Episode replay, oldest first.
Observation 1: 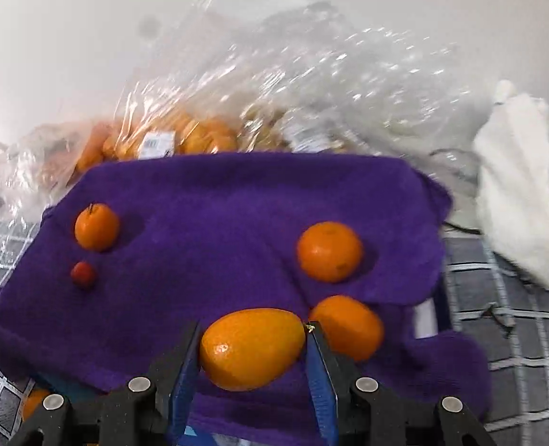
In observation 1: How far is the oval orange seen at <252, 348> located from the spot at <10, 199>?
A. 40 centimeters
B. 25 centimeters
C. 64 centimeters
A.
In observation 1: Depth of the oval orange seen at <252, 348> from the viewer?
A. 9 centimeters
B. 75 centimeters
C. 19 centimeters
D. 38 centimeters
A.
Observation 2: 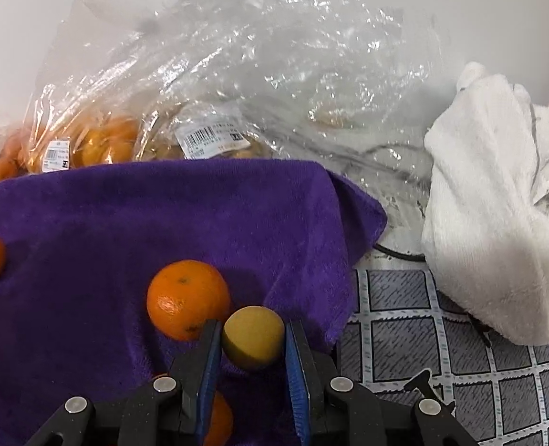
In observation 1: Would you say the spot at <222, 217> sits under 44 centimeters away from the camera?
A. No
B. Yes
B.
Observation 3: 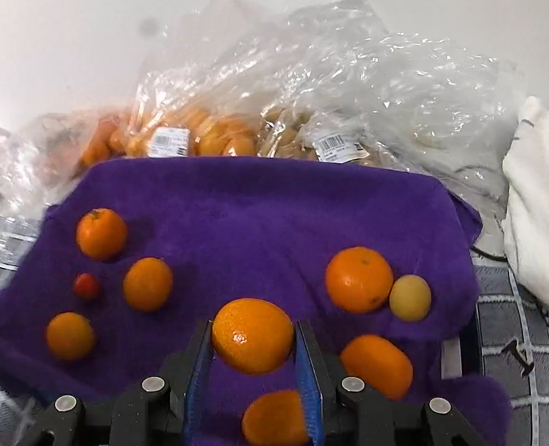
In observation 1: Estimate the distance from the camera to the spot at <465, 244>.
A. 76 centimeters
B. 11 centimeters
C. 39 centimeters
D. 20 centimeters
D.
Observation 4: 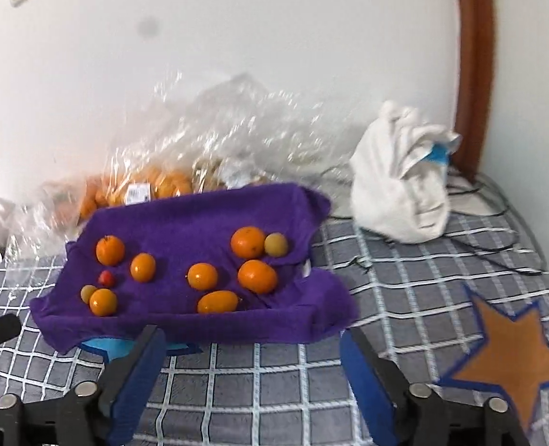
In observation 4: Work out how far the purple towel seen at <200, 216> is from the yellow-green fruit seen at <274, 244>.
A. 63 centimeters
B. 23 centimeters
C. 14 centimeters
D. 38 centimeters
C.
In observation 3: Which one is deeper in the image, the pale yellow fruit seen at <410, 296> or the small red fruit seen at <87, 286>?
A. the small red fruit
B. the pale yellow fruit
A.
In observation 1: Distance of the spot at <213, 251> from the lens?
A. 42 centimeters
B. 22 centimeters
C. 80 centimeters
B.
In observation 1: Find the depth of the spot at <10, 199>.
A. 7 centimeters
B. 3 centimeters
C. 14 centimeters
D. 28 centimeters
D.
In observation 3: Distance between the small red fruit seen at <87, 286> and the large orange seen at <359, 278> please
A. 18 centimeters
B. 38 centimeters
A.
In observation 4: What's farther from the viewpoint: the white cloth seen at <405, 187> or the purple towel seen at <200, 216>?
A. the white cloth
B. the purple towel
B.
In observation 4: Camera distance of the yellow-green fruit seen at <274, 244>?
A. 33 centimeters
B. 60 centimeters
A.
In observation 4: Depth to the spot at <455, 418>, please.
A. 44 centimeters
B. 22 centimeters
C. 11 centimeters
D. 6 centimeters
D.
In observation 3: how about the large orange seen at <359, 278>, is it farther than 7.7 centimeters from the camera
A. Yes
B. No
A.
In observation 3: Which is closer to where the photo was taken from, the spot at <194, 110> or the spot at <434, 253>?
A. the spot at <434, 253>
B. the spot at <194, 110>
A.
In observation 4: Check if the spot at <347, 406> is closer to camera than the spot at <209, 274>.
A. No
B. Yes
B.
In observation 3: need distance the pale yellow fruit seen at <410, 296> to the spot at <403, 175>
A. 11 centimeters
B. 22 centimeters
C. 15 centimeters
A.
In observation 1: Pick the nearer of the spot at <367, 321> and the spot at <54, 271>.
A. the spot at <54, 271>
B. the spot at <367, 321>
B.
